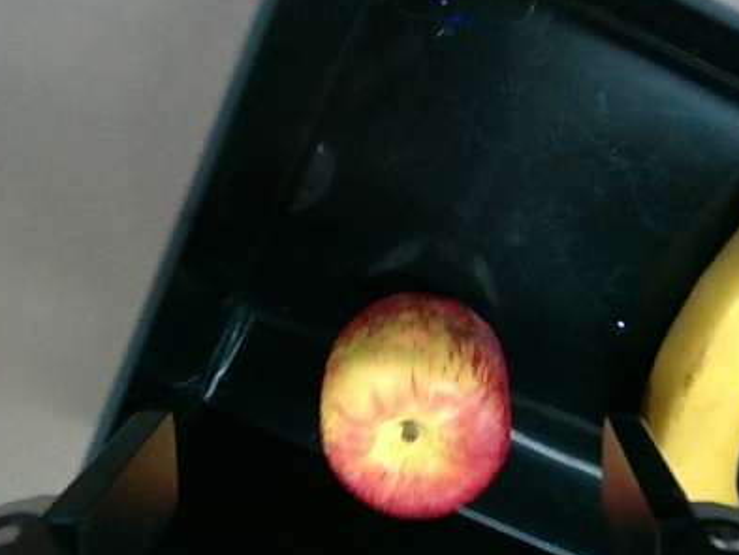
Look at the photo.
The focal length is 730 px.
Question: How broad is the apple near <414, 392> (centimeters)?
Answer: Around 6.6cm, I'd say.

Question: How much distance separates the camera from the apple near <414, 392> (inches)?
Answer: The apple near <414, 392> sits about 9.6in away.

